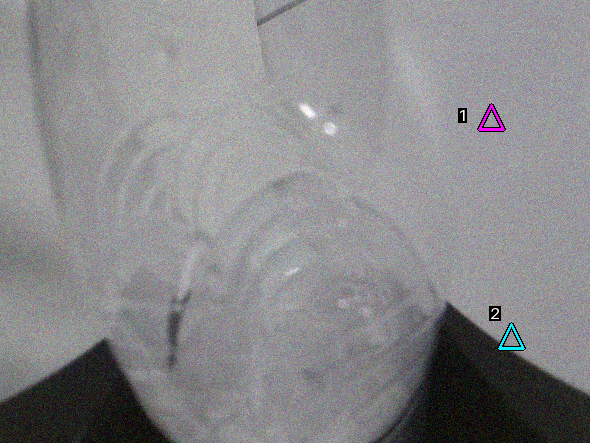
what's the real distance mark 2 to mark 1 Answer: 17.0 cm
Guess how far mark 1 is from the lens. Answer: 36.7 cm
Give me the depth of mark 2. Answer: 33.6 cm
